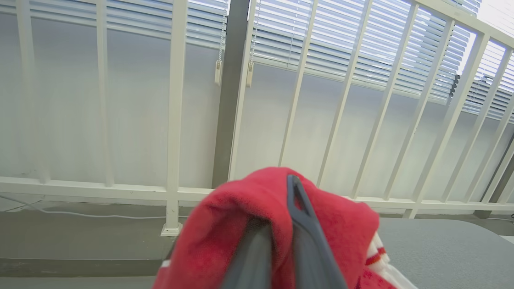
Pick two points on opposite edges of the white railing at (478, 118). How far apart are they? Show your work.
True size: about 85.9 cm
Edge pixels: (450, 209), (505, 34)
Apparent size = sqrt((505 - 450)^2 + (209 - 34)^2) = 183 px
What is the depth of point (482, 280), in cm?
44.6
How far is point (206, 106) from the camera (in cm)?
97.0
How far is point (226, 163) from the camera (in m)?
1.02
